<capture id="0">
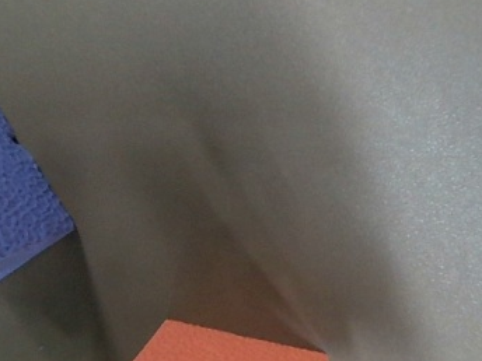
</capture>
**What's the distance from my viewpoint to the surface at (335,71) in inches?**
Approx. 6.9 inches.

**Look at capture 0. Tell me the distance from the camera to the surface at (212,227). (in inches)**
Approx. 7.3 inches.

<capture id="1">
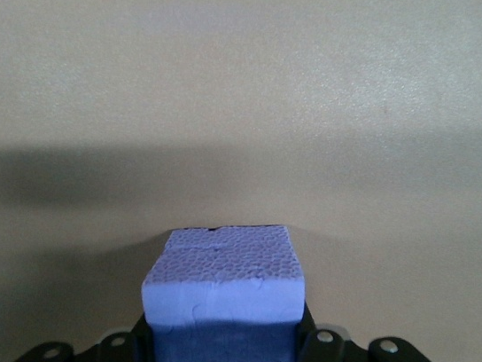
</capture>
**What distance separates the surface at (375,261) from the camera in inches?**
Approx. 7.1 inches.

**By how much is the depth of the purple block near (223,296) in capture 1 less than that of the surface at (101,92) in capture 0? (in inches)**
2.6 inches.

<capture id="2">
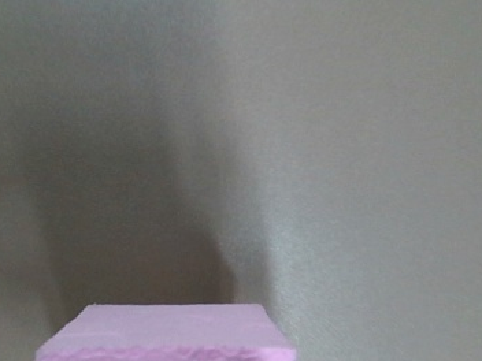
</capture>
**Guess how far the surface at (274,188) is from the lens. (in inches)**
Approx. 8.4 inches.

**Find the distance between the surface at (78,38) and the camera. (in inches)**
Approx. 8.1 inches.

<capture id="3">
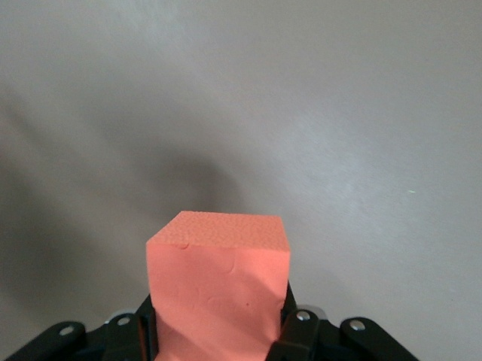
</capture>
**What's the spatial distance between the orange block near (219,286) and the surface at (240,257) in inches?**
Approx. 0.6 inches.

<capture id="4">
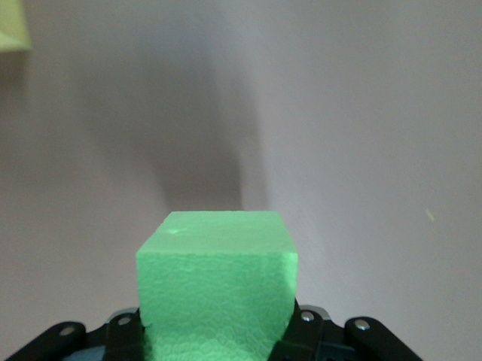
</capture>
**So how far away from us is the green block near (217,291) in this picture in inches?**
Approx. 4.3 inches.

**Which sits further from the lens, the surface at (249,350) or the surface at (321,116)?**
The surface at (321,116).

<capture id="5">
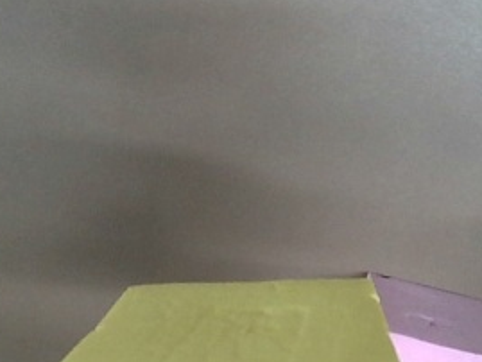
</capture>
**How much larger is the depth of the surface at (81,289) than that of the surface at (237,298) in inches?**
Approx. 6.9 inches.

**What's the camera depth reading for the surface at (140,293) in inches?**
Approx. 7.0 inches.

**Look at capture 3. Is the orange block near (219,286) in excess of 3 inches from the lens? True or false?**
True.

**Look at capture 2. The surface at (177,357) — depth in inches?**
Approx. 4.6 inches.

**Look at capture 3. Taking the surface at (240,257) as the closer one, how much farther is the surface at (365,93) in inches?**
Approx. 6.3 inches.

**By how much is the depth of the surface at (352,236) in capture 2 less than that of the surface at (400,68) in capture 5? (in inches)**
3.2 inches.

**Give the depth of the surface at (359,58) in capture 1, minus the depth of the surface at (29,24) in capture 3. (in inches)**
-4.9 inches.

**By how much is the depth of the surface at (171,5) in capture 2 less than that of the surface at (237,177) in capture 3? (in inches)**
3.2 inches.

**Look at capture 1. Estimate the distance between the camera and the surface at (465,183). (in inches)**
Approx. 6.9 inches.

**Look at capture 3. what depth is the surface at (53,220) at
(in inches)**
Approx. 12.2 inches.

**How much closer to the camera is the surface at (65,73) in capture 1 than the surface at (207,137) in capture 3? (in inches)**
4.8 inches.

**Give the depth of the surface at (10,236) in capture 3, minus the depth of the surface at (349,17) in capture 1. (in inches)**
6.0 inches.

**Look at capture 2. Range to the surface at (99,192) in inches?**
Approx. 8.0 inches.

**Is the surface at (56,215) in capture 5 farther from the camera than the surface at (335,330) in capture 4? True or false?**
True.

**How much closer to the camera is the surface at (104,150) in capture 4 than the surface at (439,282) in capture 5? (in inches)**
3.2 inches.

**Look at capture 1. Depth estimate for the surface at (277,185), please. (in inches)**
Approx. 6.9 inches.

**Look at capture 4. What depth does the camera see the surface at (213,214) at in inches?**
Approx. 6.2 inches.

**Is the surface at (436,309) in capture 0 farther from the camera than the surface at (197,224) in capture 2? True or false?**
False.

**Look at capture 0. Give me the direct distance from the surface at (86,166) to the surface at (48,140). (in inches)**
Approx. 0.6 inches.

